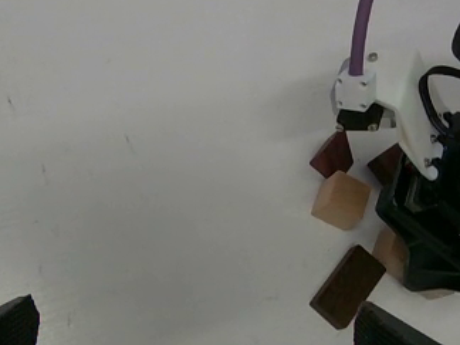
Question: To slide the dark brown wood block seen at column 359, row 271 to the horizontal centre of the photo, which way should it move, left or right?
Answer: Left

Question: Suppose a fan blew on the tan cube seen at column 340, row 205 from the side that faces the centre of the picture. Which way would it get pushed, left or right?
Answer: Right

